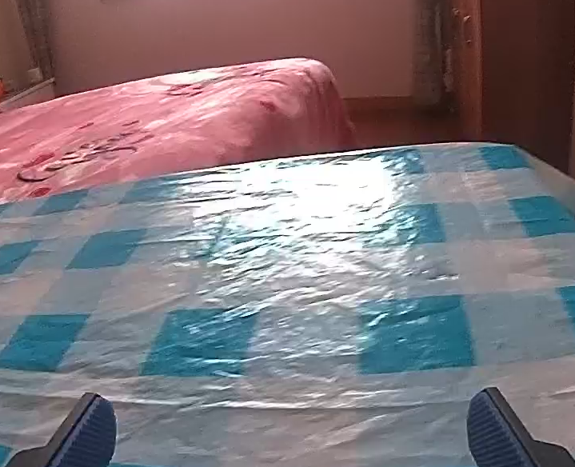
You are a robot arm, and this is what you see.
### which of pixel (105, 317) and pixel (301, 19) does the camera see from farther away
It's pixel (301, 19).

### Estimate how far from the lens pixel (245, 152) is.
Looks like 92.7 cm.

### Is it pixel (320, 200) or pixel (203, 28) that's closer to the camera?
Pixel (320, 200) is closest.

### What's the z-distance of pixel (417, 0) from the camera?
222.0 cm or so.

